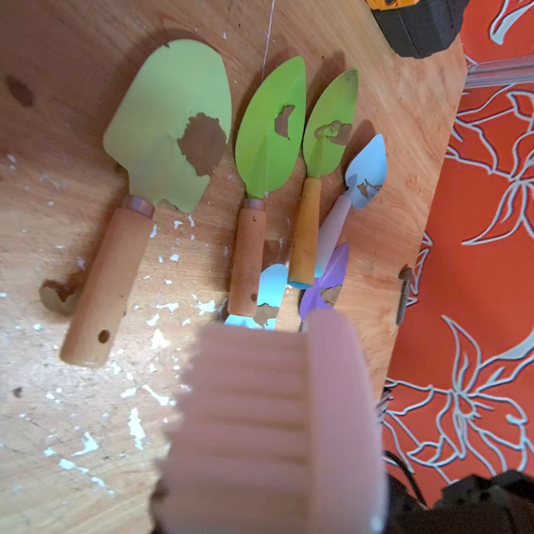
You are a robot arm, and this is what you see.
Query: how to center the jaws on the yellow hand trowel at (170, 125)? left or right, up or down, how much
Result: Left 6.4 cm and up 7.3 cm
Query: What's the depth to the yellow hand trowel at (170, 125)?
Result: About 19.0 cm
